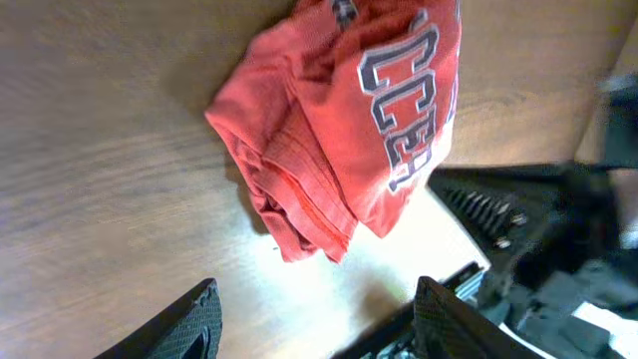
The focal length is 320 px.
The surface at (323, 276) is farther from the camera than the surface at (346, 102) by 0.164 m.
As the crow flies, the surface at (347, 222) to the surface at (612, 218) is 0.158 m.
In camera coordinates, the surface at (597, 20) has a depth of 0.507 m.
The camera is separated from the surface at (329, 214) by 0.234 m.
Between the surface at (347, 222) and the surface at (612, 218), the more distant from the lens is the surface at (347, 222).
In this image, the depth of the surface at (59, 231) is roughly 0.185 m.
